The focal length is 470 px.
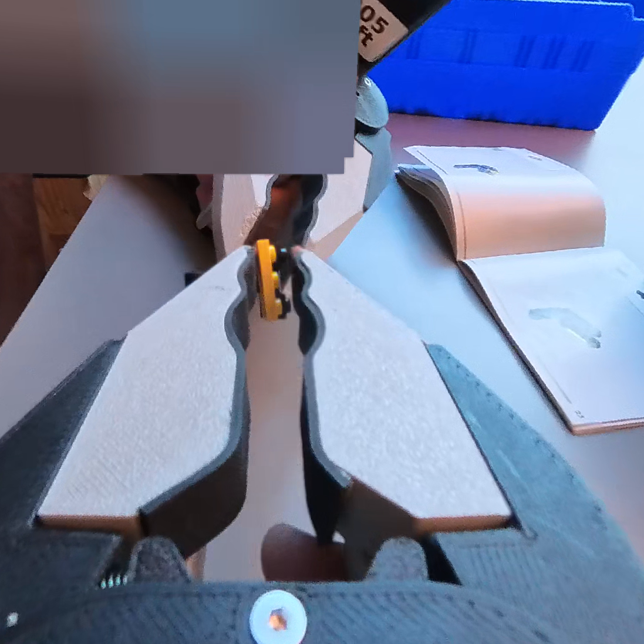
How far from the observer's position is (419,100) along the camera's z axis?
45.0cm

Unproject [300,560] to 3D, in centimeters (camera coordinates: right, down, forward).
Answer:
(-0.9, 8.4, 17.2)

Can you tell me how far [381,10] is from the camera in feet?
0.722

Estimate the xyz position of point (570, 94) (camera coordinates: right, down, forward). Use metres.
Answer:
(0.214, -0.201, 0.430)

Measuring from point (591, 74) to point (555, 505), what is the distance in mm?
459

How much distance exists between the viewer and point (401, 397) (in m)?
0.085

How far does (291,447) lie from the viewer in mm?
202

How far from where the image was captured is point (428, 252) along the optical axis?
0.307 meters

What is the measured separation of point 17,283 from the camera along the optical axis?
0.317 meters

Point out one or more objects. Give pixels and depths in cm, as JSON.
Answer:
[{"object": "open instruction booklet", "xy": [597, 331], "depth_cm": 26.3}, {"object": "blue bin", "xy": [523, 50], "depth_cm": 40.4}]

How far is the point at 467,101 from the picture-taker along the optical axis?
1.460ft

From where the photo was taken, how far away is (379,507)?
6.9 cm
